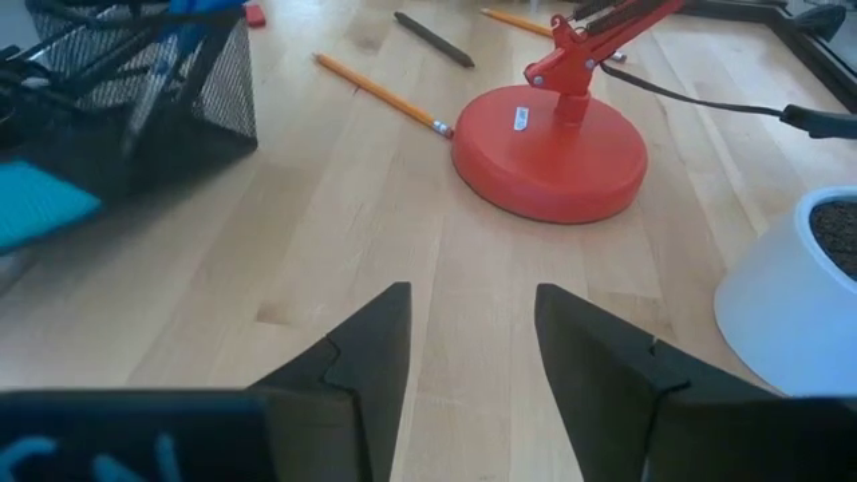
### Robot hand: nearer to the orange pencil at pixel [411, 111] or to the white pot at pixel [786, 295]?
white pot

